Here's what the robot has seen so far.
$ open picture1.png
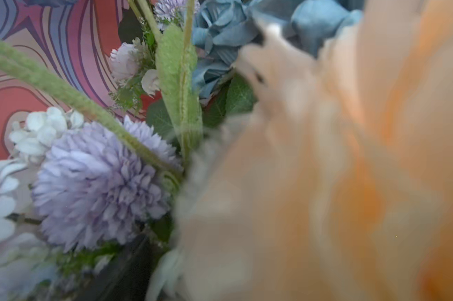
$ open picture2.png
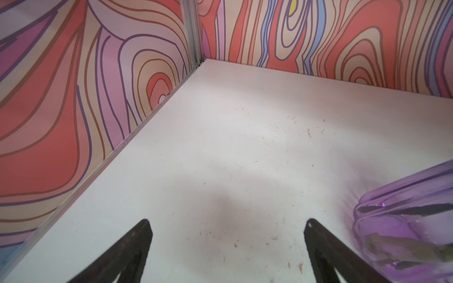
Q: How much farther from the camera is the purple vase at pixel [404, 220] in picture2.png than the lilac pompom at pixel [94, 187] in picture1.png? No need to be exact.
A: 0.05 m
